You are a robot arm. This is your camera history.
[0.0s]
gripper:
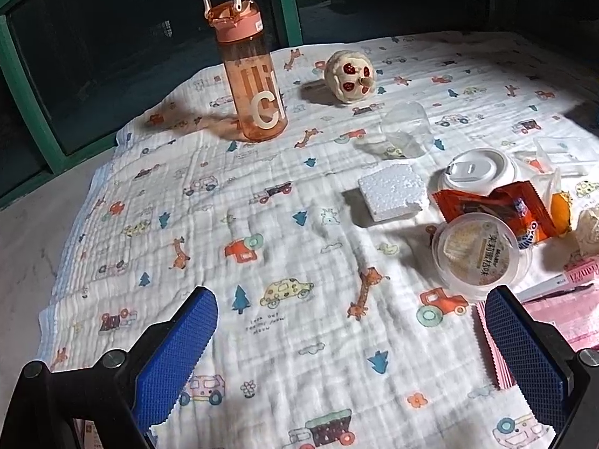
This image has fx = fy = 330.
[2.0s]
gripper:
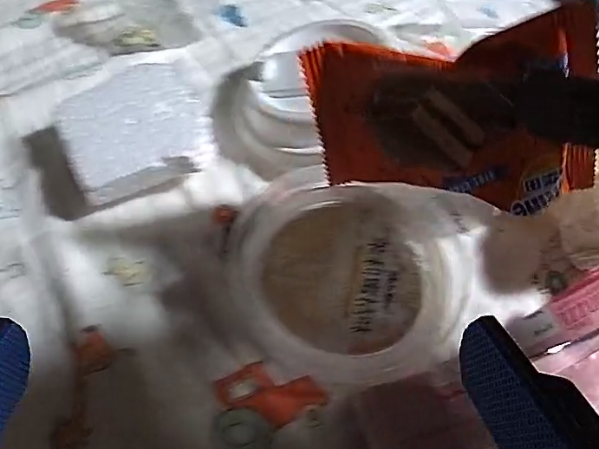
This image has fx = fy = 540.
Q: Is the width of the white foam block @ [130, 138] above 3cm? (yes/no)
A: yes
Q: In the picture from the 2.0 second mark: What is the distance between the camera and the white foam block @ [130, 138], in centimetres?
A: 22.8cm
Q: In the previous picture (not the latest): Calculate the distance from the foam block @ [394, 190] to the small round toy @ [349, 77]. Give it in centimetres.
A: 25.2cm
